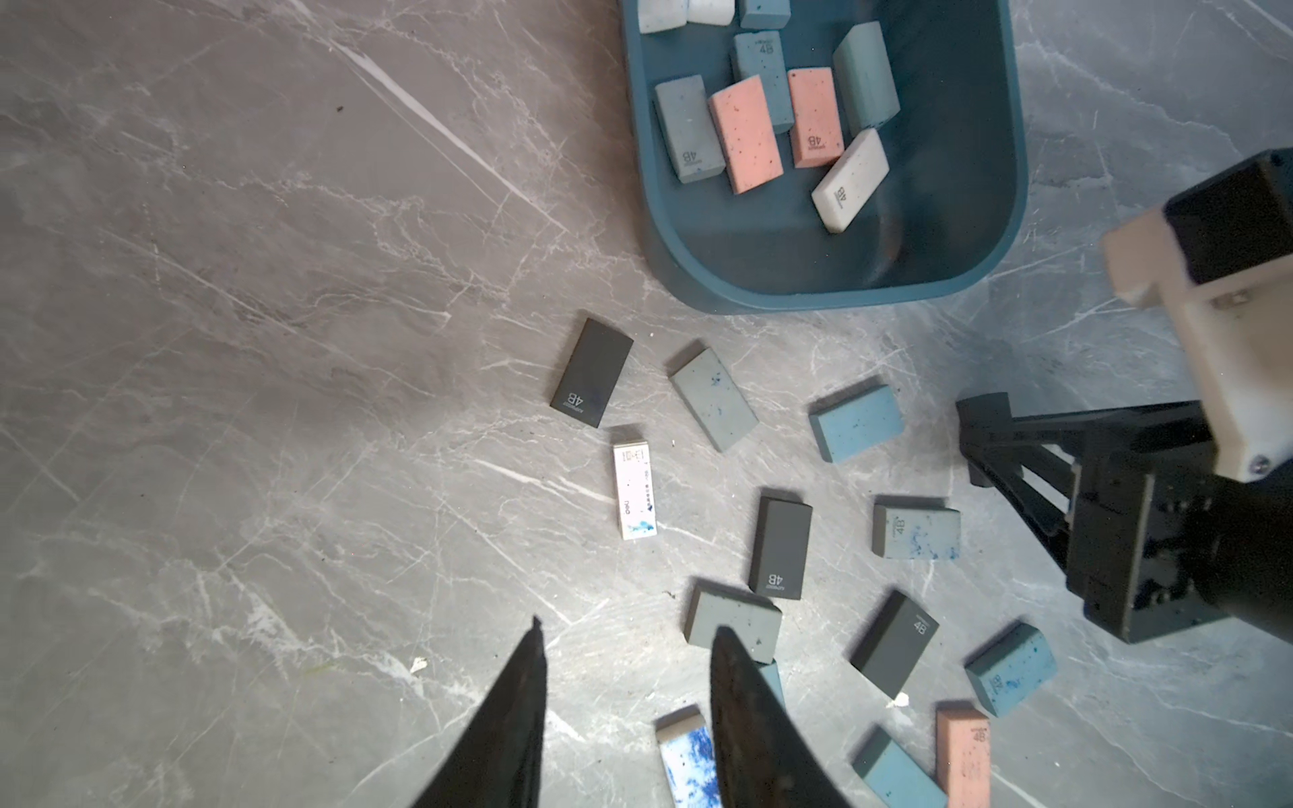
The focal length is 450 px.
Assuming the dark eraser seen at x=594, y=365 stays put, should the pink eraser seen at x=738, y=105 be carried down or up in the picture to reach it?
Down.
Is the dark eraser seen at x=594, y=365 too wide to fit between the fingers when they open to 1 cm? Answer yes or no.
Yes.
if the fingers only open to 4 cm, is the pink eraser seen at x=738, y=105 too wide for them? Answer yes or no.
No.
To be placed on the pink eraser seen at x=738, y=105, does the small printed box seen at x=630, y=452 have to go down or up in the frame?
Up.
